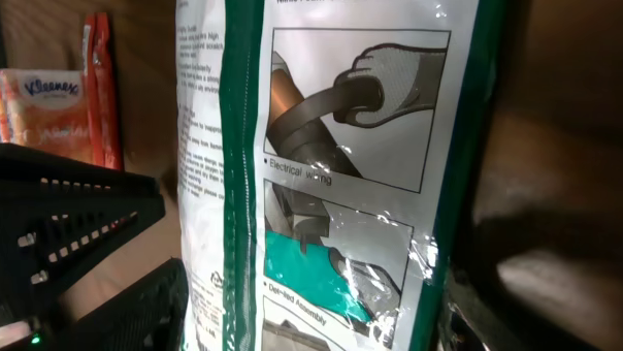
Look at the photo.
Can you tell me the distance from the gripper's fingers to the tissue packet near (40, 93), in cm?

22.8

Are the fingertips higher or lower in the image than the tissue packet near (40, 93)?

lower

